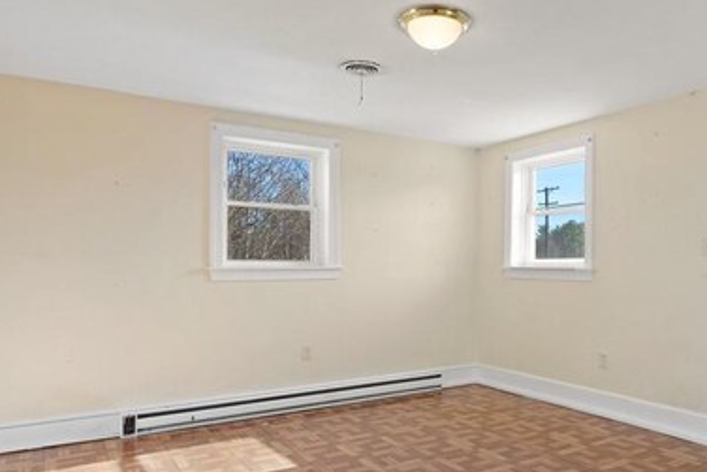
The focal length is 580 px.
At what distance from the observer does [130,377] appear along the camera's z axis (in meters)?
4.18

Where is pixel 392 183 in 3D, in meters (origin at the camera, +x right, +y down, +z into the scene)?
(0.37, -0.47, 5.25)

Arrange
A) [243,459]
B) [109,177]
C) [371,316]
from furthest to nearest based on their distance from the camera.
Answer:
[371,316]
[109,177]
[243,459]

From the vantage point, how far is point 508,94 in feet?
12.8

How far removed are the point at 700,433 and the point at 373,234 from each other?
9.84 ft

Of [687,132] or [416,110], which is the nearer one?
[687,132]

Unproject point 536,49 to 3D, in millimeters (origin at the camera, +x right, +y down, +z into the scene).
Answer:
(1005, -1009, 3091)

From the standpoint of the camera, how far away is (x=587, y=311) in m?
4.38

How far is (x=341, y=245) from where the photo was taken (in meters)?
4.97

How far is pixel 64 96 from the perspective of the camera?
4.12 metres

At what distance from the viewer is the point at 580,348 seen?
442cm

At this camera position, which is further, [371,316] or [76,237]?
[371,316]

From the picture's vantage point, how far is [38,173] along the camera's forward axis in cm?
403

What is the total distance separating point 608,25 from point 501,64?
725mm

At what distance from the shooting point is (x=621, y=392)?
13.2 ft

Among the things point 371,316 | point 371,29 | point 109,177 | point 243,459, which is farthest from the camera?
point 371,316

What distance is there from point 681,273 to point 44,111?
14.1 ft

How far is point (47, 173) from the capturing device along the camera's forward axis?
13.3 feet

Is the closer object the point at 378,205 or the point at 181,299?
the point at 181,299

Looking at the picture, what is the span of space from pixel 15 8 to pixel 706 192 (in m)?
3.94

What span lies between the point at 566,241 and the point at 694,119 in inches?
58.8

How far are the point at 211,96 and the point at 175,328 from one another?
1654 mm

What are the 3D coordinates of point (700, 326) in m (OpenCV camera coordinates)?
(2.30, 0.59, 3.49)
